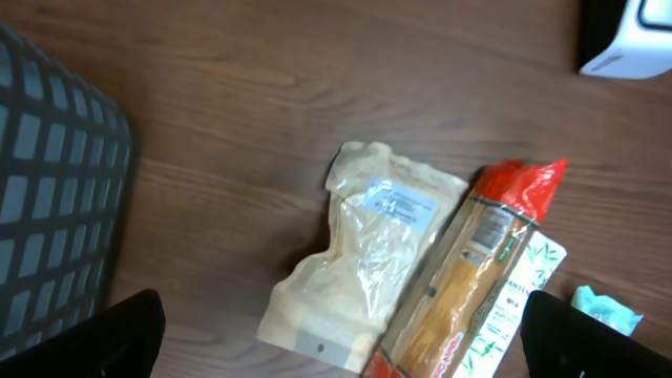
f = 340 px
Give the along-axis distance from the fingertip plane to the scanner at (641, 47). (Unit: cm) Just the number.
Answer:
28.3
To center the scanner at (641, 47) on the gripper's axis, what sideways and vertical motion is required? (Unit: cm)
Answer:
29.3 to the right, then 5.2 up
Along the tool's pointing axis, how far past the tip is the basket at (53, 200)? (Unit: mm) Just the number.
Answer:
119
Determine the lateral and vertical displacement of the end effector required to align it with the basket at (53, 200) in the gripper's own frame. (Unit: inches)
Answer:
7.1 to the left, then 1.1 down
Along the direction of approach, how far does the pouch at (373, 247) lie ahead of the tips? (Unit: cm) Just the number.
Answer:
20.2
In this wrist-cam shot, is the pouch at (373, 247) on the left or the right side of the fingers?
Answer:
right
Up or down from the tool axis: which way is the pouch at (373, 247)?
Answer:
down
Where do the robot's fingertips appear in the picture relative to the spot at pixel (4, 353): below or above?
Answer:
above
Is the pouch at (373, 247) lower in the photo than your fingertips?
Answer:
no
